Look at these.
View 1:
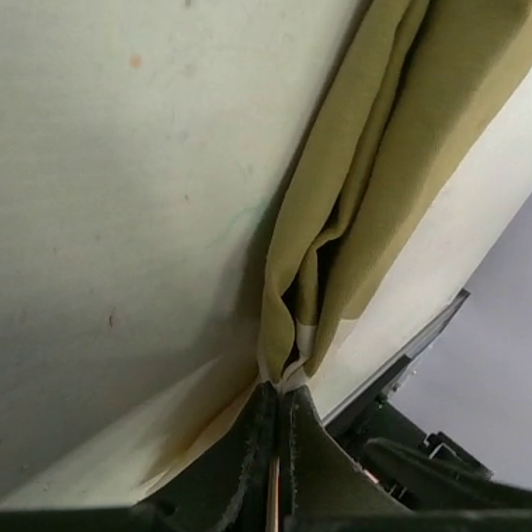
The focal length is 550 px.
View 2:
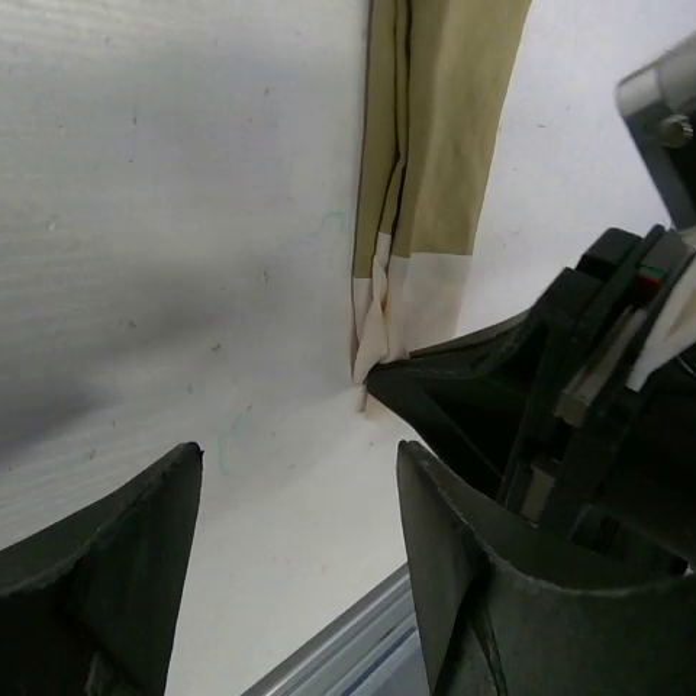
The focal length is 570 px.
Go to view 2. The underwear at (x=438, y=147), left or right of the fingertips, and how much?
right 51 millimetres
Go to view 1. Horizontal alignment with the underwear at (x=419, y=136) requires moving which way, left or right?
right
